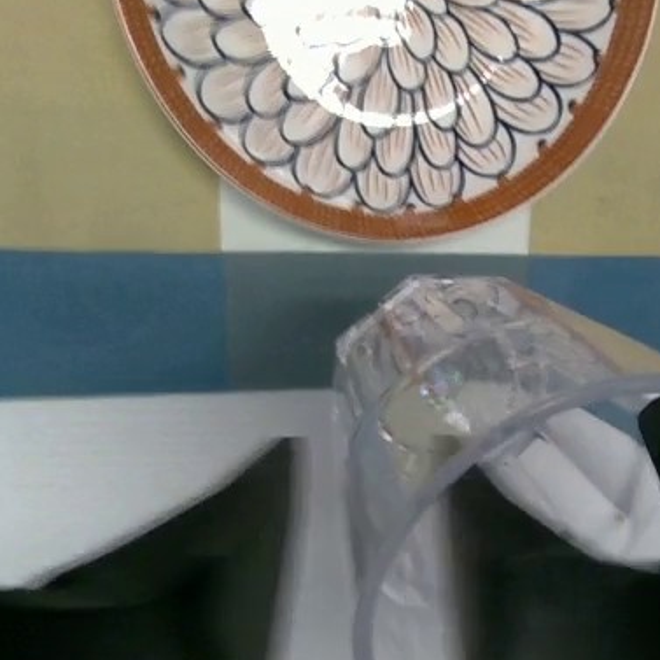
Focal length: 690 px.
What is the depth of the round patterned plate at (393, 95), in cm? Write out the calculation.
Real span ≈ 18.2 cm
Opposite edges: (156, 96), (622, 96)
Span in the image = 622 - 156 = 466 px
Distance = focal length * real span / span in the image = 690 * 18.2 / 466 = 26.9 cm
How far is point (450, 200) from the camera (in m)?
0.28
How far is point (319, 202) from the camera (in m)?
0.27
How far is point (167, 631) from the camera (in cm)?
6.5
